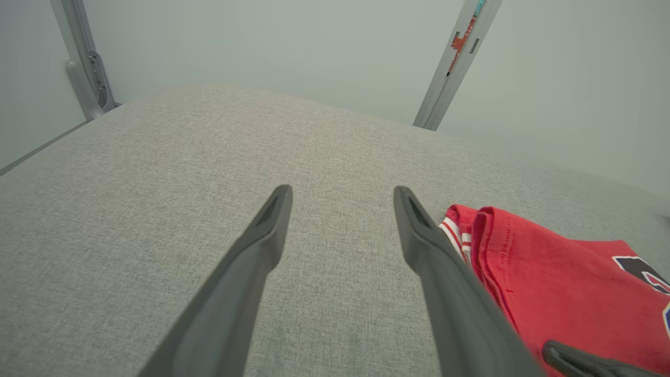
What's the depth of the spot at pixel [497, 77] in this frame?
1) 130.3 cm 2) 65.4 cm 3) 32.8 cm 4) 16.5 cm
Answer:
2)
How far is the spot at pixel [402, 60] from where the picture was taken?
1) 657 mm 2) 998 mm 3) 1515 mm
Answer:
1)
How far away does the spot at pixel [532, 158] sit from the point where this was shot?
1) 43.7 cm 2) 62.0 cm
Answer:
1)
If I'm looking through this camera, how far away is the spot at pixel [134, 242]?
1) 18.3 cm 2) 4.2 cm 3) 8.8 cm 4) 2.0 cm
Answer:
1)
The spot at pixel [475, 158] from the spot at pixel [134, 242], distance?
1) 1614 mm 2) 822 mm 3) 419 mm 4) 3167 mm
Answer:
3)
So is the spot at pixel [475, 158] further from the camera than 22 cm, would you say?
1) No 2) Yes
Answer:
2)
